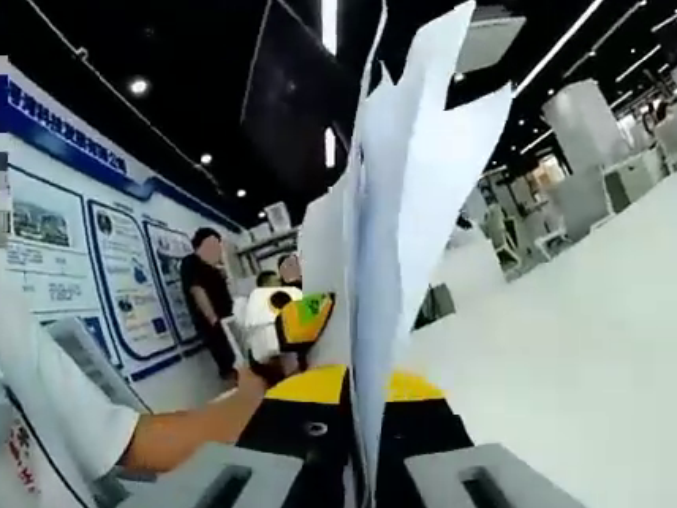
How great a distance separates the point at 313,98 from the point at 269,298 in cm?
61.6

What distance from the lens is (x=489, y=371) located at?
0.290m

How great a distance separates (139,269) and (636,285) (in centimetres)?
270.3

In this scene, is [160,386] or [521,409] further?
[160,386]

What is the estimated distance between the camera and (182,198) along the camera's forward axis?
368.2 centimetres

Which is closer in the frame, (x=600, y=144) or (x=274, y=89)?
(x=274, y=89)

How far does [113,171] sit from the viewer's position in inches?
85.77

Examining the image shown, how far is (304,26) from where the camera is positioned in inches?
25.10

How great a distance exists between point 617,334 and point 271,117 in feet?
3.445

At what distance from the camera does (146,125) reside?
9.008ft

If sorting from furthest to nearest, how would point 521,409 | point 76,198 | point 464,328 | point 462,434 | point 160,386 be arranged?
point 160,386 > point 76,198 > point 464,328 > point 521,409 > point 462,434

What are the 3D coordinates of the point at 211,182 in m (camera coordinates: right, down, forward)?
(-2.088, -1.119, 5.068)

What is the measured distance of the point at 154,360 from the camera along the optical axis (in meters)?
1.967

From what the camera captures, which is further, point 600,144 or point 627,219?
point 600,144

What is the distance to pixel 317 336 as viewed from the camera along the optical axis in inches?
8.73

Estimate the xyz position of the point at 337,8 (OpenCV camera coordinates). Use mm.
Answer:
(-25, -1691, 1855)

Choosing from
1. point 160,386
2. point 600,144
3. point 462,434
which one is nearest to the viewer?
point 462,434

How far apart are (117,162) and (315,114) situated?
238.1cm

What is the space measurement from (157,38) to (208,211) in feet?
9.223

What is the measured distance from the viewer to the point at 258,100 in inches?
38.99

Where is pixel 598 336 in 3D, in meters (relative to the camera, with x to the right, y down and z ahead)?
(0.229, 0.082, 0.224)

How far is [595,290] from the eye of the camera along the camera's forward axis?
32.2cm

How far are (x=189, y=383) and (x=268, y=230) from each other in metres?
3.091
